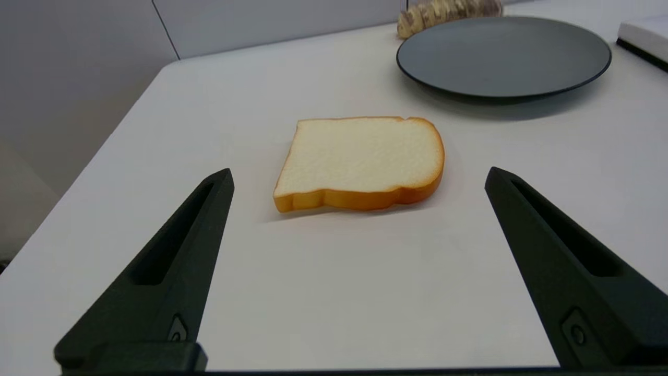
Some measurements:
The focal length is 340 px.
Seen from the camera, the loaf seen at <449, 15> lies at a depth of 19 in.
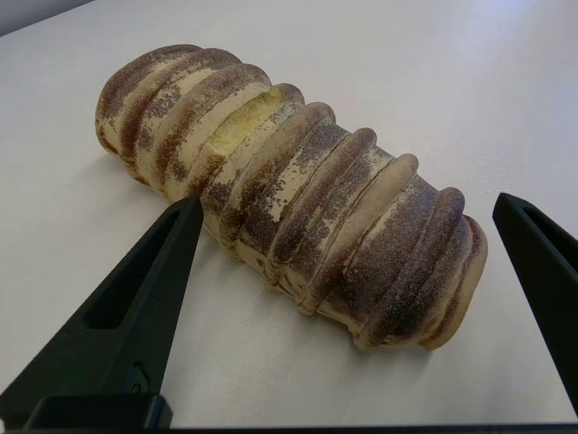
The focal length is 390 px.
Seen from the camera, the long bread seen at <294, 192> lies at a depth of 5 in.
